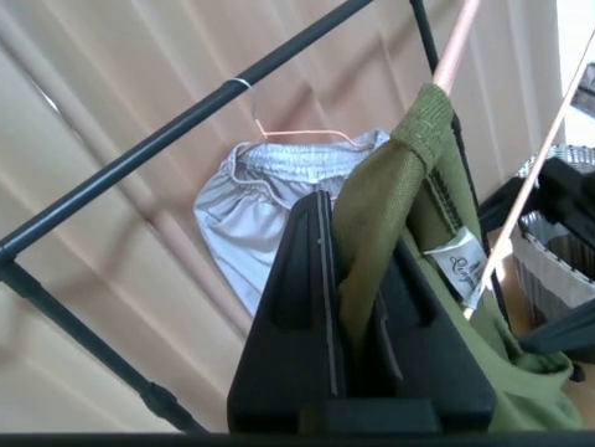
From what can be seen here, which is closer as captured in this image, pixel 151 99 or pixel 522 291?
pixel 151 99

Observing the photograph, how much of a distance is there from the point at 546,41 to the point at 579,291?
2.800ft

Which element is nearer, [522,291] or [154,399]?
[154,399]

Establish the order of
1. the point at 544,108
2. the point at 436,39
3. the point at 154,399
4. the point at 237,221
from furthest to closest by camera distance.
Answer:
the point at 544,108 > the point at 436,39 > the point at 237,221 > the point at 154,399

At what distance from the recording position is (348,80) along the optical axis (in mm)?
909

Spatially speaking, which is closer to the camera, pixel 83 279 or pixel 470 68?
pixel 83 279

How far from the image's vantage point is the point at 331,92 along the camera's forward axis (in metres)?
0.893

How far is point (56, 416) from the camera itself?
2.368 feet

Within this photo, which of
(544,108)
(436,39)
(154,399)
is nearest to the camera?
(154,399)

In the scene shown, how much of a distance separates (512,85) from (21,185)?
4.456ft

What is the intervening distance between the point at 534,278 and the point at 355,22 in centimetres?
79.7

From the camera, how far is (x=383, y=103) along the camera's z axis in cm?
98.2

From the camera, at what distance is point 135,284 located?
0.745 meters

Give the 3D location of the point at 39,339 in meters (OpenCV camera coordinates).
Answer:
(-0.441, 0.198, 0.693)

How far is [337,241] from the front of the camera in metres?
0.107

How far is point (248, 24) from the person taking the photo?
736mm

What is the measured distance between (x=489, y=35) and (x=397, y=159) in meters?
1.324

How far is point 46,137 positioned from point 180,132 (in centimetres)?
21.7

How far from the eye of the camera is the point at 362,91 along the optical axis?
938mm

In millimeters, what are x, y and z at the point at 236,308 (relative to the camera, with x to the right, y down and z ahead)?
(-126, 174, 836)

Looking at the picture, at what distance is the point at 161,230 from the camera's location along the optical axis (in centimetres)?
70.0

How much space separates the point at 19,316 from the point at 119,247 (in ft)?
0.616

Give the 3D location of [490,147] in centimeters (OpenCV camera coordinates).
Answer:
(63.7, -25.3, 130.8)
